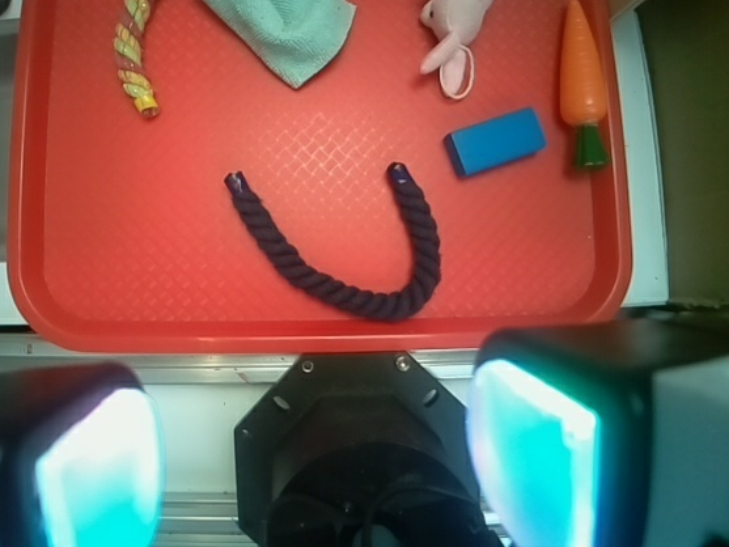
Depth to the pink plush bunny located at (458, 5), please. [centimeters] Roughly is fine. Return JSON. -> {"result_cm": 27}
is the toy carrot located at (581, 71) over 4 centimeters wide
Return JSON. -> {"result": false}
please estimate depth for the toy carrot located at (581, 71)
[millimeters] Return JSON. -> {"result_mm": 280}
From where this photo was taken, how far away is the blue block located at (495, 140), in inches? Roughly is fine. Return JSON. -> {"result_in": 11}
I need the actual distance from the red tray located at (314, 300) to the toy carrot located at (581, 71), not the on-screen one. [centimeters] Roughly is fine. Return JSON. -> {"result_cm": 24}
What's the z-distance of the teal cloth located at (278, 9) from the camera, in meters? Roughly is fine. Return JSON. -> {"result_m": 0.28}
